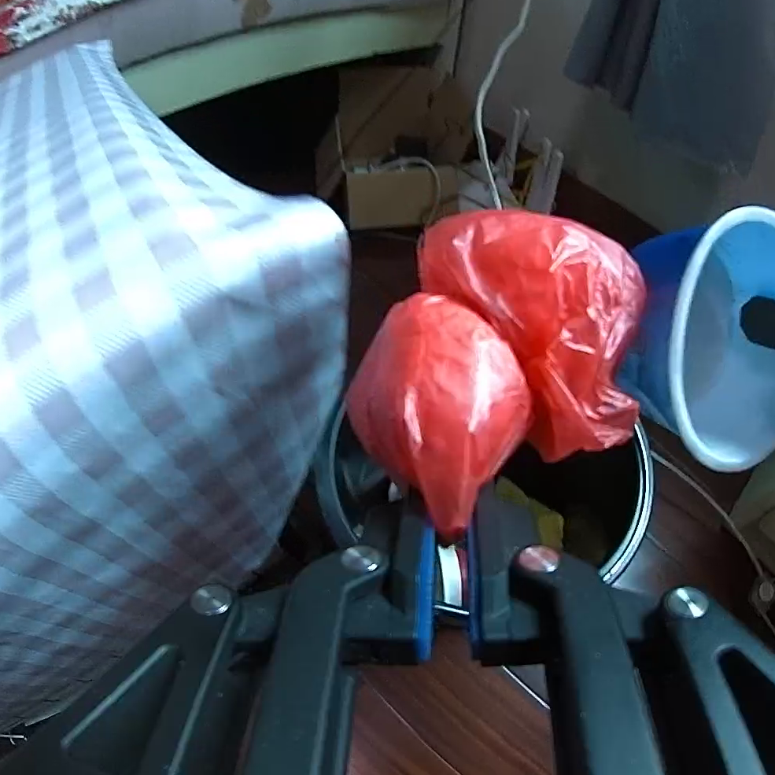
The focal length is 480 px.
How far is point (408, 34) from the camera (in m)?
0.79
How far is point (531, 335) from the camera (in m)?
0.11
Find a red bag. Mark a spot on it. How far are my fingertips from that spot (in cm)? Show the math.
Where the fingertips would meet: at (449, 470), depth ≈ 13.1 cm
Red bag: at (562, 292), depth ≈ 10.8 cm
Ahead = object depth - fingertip depth = 10.8 - 13.1 = -2.3 cm
Right of the fingertips ≈ 2.6 cm
Down from the fingertips ≈ -4.7 cm
Total distance = sqrt(ahead^2 + right^2 + down^2) = sqrt((-2.3)^2 + 2.6^2 + (-4.7)^2) = 5.8 cm
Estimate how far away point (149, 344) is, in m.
0.13
